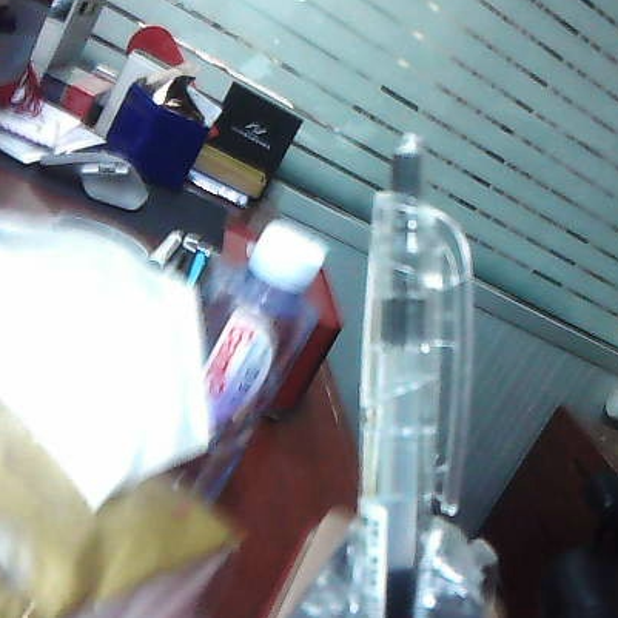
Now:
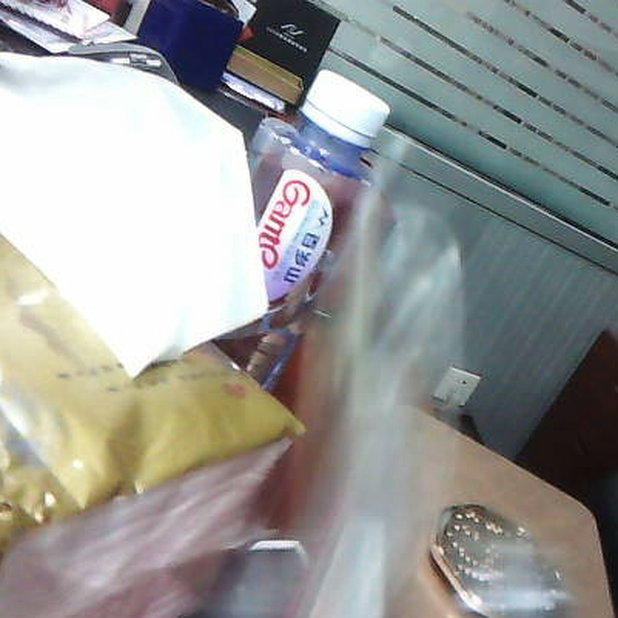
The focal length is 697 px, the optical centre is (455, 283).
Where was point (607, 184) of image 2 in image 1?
[559, 266]
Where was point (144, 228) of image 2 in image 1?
[107, 379]
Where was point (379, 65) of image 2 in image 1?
[339, 157]
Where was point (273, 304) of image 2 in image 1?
[218, 428]
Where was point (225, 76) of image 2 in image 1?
[191, 173]
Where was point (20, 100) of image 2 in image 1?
[6, 262]
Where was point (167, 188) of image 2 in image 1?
[128, 343]
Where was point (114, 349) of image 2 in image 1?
[79, 485]
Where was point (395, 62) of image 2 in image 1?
[354, 155]
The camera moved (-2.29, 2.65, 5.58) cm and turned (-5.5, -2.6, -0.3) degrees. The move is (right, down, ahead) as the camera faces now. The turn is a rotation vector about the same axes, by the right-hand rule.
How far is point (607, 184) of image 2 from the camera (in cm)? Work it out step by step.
Same point in image 1: (559, 266)
Lens distortion: small
Without the rotation = (559, 266) rotated by (5.5, 2.6, 0.3) degrees = (593, 199)
Parallax in y = 199 − 184 = 15 px
Pixels from centre = 199 − 283 = -84 px
Depth = (focal length × move down − pixels from centre × move ahead) ÷ parallax = (697 × 2.65 − (-84) × 5.58) ÷ 15 = (1847.05 − (-468.72)) ÷ 15 = 2315.77 ÷ 15 = 154.4 cm
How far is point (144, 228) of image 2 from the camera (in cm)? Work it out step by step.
Same point in image 1: (107, 379)
Lens distortion: small
Without the rotation = (107, 379) rotated by (5.5, 2.6, 0.3) degrees = (148, 309)
Parallax in y = 309 − 228 = 81 px
Pixels from centre = 309 − 283 = 26 px
Depth = (focal length × move down − pixels from centre × move ahead) ÷ parallax = (697 × 2.65 − 26 × 5.58) ÷ 81 = (1847.05 − 145.08) ÷ 81 = 1701.97 ÷ 81 = 21.0 cm
